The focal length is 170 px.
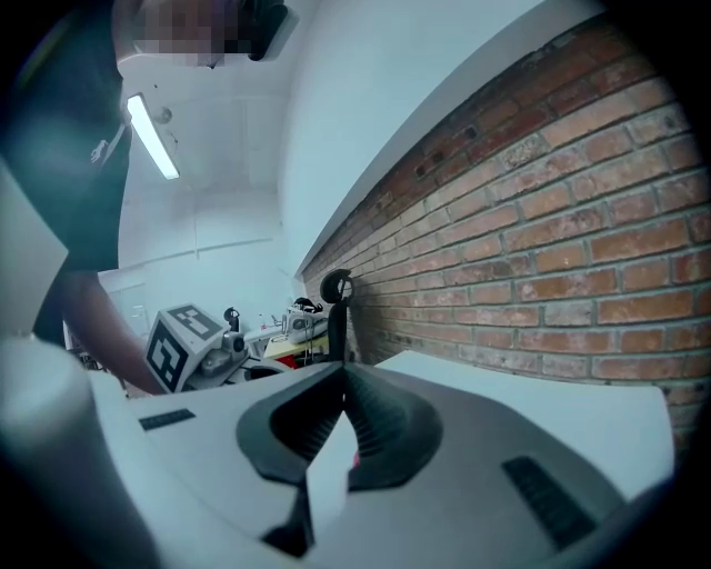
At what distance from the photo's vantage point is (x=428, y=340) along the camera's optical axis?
1.840 ft

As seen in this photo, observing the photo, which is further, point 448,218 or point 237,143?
point 237,143

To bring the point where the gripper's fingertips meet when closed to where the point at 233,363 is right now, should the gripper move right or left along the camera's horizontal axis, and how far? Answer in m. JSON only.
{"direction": "left", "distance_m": 0.126}

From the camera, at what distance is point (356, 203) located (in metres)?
0.713

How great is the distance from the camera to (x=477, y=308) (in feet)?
1.278

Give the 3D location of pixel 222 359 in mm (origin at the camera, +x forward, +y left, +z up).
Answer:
(142, 136, -80)

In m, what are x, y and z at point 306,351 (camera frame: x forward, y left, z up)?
(1.083, 0.313, -0.468)

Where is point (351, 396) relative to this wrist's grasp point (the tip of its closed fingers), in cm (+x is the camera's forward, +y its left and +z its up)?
(-1.3, -0.7, -1.7)

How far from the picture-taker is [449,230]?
0.426m

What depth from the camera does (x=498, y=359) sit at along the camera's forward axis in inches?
13.38

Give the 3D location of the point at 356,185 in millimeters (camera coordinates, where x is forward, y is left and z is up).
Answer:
(564, -15, 359)

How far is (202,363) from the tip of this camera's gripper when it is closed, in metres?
0.146

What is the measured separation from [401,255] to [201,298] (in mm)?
2580

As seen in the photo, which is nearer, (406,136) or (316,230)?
(406,136)

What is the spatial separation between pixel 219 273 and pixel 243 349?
8.232ft

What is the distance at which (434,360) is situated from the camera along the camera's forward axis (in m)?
0.517

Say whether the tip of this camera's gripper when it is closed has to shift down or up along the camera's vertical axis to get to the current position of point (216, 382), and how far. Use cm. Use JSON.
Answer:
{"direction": "down", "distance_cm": 4.7}

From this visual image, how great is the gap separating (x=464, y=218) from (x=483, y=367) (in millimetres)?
417

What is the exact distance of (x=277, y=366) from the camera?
201mm

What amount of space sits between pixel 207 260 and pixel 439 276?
2.753 m

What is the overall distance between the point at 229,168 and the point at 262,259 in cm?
146.1

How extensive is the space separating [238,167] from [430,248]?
9.227ft

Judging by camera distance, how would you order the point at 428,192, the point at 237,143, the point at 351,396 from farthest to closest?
the point at 237,143 > the point at 428,192 > the point at 351,396

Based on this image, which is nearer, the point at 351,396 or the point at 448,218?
the point at 351,396

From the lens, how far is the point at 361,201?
76.7 cm

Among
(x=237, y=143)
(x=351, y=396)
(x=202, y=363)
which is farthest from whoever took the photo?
(x=237, y=143)

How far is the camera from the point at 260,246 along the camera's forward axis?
2.281m
